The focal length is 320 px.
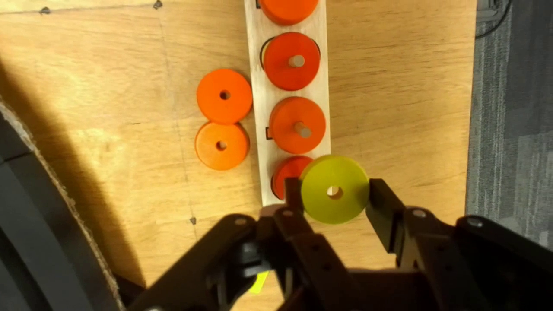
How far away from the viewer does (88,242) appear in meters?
0.202

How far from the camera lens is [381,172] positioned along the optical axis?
0.257 metres

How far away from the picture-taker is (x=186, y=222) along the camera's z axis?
243 mm

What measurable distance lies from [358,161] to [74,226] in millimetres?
201

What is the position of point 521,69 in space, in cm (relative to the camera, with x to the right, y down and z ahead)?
(94.1, -34.1, 122.7)

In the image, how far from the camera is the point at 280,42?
0.663 ft

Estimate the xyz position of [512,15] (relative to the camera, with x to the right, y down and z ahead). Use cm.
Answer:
(86.7, -52.5, 117.3)

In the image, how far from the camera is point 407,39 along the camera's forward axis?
0.773 ft

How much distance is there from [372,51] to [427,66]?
1.82 inches

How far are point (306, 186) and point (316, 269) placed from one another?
3.24 inches

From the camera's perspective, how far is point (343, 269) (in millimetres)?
88

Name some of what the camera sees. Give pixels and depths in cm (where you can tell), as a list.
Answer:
- yellow ring [335,174]
- wooden platform [262,99]: 21.9 cm

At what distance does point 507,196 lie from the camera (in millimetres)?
1351

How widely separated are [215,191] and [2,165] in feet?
0.409

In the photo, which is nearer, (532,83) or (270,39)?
(270,39)

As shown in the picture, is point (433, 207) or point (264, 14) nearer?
point (264, 14)

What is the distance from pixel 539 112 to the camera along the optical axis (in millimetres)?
1283

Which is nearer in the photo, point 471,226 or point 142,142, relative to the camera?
point 471,226
